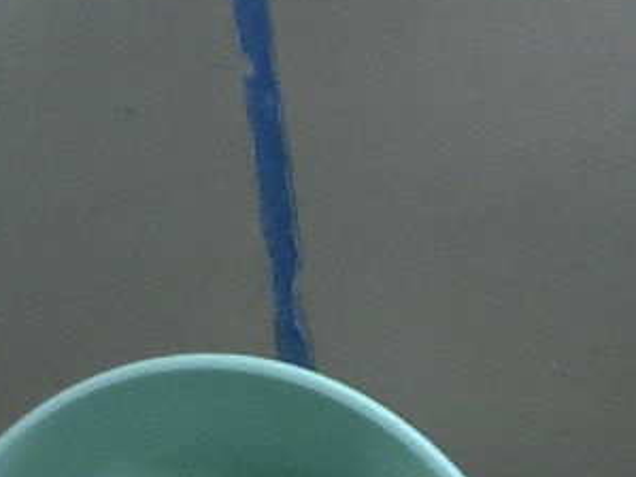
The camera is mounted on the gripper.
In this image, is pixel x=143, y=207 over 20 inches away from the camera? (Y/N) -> N
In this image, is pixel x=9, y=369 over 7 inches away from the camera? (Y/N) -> Y
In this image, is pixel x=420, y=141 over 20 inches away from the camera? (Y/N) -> N
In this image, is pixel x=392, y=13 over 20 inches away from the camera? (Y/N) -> N
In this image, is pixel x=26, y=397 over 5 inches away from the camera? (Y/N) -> Y
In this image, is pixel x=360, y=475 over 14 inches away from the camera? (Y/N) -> N
